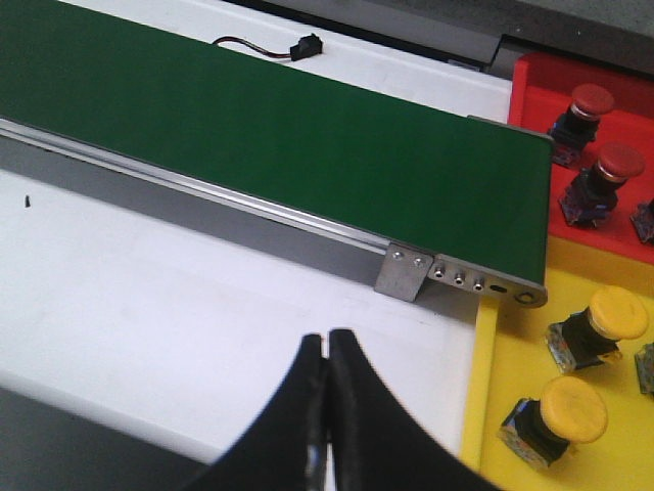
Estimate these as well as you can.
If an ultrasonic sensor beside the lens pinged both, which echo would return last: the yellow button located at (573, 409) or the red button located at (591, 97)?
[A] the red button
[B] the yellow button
[A] the red button
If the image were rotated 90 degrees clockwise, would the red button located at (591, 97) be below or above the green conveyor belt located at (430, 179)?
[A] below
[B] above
[A] below
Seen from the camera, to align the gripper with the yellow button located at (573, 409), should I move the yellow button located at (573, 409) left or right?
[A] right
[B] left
[B] left
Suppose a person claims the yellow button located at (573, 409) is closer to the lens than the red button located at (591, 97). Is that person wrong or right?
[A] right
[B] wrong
[A] right
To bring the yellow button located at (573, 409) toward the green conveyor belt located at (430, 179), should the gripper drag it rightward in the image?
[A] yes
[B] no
[B] no
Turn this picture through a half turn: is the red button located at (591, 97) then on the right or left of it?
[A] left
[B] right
[A] left
